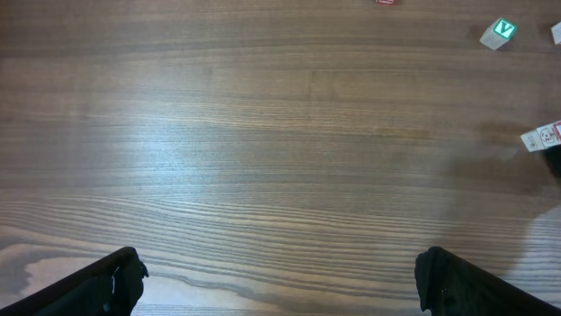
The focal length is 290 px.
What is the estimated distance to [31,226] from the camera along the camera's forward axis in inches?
18.12

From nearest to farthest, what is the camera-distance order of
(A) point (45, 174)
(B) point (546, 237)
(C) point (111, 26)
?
1. (B) point (546, 237)
2. (A) point (45, 174)
3. (C) point (111, 26)

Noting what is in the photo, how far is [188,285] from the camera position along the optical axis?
1.431 ft

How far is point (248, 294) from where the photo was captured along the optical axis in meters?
0.431

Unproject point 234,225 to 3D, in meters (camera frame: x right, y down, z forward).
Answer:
(-0.071, 0.103, 0.447)

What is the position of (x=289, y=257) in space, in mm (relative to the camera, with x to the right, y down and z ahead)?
(13, 150, 436)

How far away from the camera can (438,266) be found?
0.086 m

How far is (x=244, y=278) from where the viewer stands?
43.5 centimetres

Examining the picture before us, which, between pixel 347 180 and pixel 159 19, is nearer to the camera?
pixel 347 180

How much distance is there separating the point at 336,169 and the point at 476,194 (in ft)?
0.709

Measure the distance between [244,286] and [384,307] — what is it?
0.208 meters

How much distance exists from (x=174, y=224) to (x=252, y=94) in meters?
0.240

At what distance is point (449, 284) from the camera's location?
0.080 m

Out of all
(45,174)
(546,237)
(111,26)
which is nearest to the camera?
(546,237)

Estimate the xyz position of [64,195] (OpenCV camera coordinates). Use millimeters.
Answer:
(-346, 60, 466)

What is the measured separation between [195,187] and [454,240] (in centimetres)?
40.2

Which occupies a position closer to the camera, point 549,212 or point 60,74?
point 549,212

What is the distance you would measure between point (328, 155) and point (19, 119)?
0.517 metres

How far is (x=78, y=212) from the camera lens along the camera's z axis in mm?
460

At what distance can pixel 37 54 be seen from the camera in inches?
19.94

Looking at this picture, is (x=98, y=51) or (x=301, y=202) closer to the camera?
(x=301, y=202)

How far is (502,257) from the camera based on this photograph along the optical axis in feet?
1.390

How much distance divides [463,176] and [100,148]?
0.579 metres
